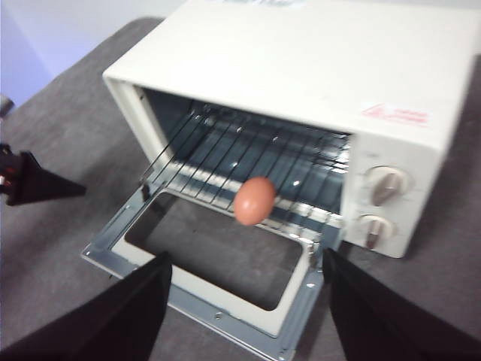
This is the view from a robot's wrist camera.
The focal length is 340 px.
sideways move to the egg: Right by 0.3 inches.
TCP to the egg along tool axis: 9.6 inches.
